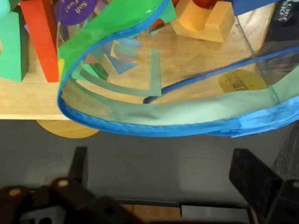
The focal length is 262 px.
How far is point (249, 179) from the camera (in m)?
0.139
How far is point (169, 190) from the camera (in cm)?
229.7
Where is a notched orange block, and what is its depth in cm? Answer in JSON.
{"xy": [217, 21], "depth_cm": 33.0}
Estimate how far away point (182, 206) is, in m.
2.377
